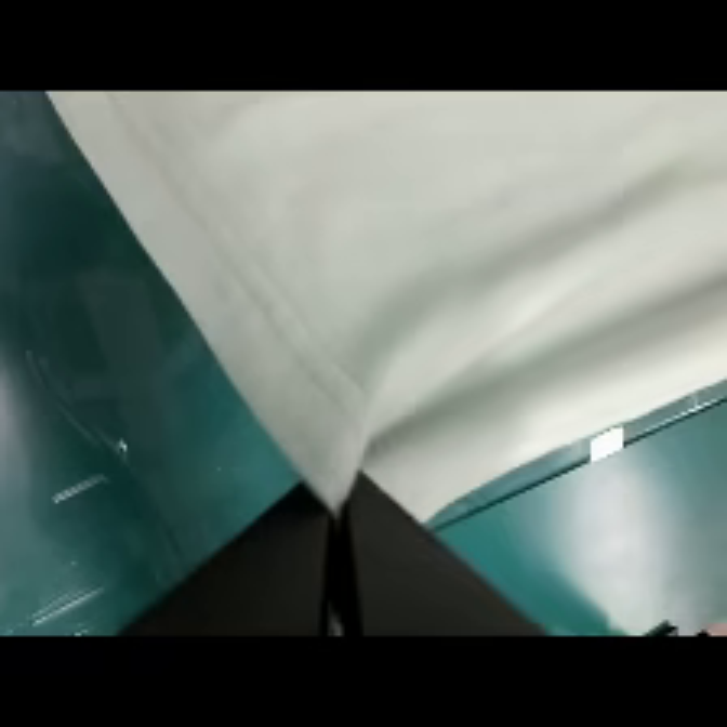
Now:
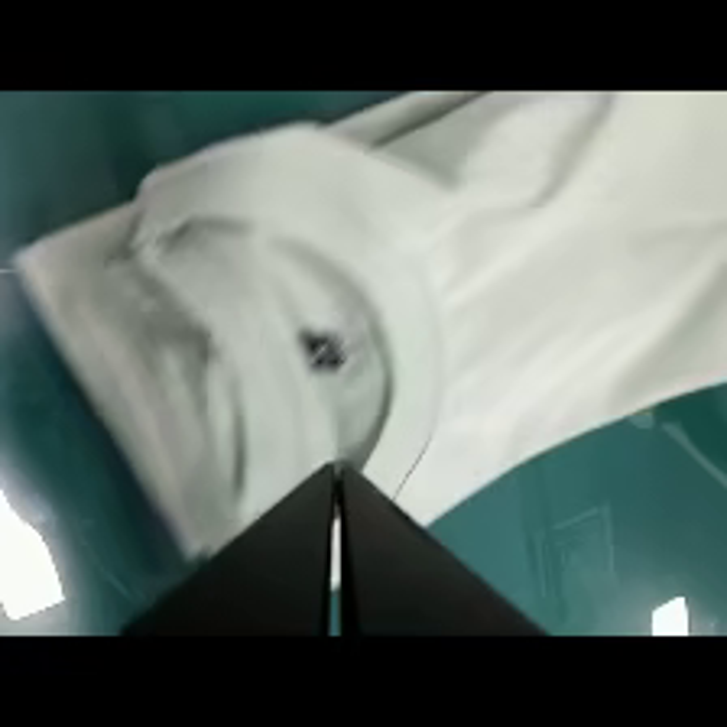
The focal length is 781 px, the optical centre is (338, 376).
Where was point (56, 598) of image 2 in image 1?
out of view
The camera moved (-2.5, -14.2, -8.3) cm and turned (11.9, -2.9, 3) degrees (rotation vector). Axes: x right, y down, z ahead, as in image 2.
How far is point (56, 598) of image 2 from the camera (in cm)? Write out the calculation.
Same point in image 1: out of view, so can't triangulate
Depth by eye ≈ 32.8 cm
